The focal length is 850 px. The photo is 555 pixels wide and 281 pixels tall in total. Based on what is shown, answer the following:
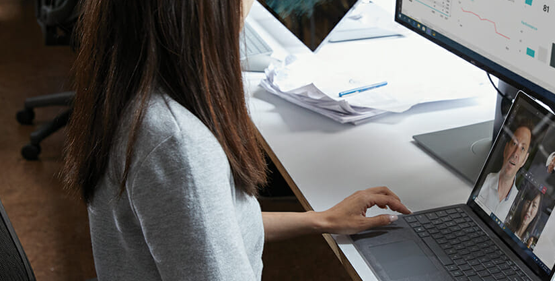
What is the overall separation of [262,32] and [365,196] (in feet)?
3.02

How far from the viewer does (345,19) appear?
2106mm

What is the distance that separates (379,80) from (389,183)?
0.41 metres

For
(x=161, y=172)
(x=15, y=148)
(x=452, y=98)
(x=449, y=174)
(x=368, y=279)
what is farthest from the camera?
(x=15, y=148)

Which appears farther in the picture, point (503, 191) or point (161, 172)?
point (503, 191)

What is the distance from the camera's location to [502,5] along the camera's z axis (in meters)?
1.33

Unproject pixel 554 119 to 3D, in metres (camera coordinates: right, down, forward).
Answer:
(0.38, -0.03, 1.13)

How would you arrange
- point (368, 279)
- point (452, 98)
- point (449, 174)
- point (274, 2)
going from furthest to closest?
point (274, 2) > point (452, 98) > point (449, 174) > point (368, 279)

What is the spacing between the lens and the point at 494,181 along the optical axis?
1.22 m

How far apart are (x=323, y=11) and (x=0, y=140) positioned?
1.81m

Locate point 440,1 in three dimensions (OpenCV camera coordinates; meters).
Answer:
(0.29, -0.25, 1.50)

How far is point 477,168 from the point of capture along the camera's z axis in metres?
1.40

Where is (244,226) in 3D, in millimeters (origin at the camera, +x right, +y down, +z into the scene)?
(-41, 106, 1067)

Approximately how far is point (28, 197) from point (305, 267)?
1.02 meters

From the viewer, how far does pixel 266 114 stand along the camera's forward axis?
1.68 m

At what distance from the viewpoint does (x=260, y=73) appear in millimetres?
1898

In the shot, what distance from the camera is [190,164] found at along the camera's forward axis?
0.91 m

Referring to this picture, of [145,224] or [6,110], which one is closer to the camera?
[145,224]

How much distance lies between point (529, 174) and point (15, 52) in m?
3.41

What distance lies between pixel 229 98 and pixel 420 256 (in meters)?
0.37

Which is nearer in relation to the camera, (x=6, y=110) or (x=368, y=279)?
(x=368, y=279)

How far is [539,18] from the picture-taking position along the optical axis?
1254 mm

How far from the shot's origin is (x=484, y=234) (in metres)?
1.20
